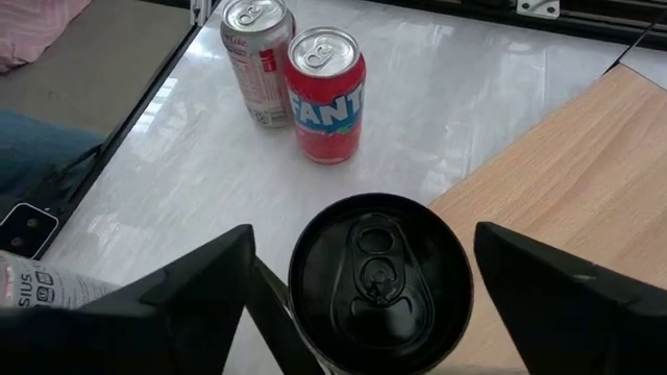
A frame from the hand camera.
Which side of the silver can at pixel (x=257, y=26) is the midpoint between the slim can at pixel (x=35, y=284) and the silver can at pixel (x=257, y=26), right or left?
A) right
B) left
B
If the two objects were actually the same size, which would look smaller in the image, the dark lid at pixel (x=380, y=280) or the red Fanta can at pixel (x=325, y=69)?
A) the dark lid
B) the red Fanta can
B
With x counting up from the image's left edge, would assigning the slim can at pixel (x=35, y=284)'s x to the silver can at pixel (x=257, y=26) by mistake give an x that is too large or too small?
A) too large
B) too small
B
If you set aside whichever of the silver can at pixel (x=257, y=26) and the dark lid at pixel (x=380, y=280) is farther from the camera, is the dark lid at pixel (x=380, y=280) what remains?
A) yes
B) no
A
